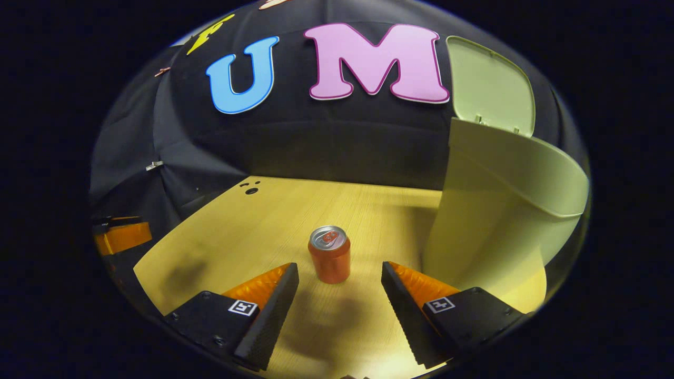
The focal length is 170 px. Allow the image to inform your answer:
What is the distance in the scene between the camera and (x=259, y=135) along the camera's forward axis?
1.705 feet

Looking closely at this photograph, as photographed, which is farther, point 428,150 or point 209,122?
point 209,122

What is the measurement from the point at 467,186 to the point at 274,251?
0.39 m

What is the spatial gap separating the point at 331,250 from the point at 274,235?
0.24 metres

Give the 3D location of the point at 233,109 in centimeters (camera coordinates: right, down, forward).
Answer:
(-34.9, -32.2, 41.7)

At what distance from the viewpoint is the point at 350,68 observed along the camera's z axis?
30.1 cm

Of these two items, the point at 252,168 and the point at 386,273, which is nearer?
the point at 386,273

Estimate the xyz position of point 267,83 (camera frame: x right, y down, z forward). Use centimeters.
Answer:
(-20.0, -36.1, 35.5)

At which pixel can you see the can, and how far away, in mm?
(329, 254), 224 mm

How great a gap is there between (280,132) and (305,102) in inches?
5.86

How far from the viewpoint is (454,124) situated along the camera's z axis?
163 mm

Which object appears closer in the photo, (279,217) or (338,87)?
(338,87)

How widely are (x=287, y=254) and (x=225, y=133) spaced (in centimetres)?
56.1

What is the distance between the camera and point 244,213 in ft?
1.63

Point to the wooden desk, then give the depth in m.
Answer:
(220,232), 0.406 m

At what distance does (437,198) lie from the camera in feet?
1.63

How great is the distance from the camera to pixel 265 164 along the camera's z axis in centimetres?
63.8

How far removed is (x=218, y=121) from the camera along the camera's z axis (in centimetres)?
46.4

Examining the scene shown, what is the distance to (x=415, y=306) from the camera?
7.0 cm

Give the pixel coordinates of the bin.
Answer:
(499, 210)
